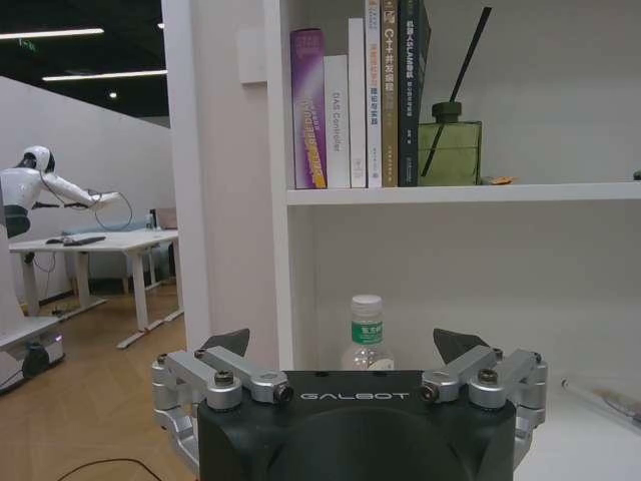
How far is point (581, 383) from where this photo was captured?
0.66 metres

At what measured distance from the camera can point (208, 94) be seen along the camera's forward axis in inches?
27.96

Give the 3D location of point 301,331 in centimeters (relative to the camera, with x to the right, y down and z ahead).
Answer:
(-2.8, 12.4, 57.3)

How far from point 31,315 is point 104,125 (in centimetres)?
246.2

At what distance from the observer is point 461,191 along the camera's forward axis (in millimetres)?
447

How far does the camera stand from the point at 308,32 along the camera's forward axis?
49.6cm

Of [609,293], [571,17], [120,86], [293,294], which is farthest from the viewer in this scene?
[120,86]

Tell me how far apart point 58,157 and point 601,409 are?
15.321 feet

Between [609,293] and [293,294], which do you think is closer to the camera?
[293,294]

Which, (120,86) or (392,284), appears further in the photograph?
(120,86)

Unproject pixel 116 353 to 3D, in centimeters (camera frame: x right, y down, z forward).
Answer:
(-141.9, 74.5, 271.4)

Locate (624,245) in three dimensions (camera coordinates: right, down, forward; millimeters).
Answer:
(512, -1, 660)

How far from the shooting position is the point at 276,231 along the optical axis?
1.561 feet

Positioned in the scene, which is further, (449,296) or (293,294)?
(449,296)

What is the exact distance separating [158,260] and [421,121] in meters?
4.43

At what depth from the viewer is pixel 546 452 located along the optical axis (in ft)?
1.66

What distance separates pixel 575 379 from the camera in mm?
678

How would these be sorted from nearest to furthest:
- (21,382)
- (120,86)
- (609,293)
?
(609,293)
(21,382)
(120,86)

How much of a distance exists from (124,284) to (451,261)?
4228 mm

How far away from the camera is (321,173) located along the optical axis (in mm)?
521

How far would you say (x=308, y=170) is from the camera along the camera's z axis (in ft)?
1.71

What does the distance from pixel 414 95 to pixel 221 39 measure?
0.40 meters

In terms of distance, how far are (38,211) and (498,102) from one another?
14.238 feet
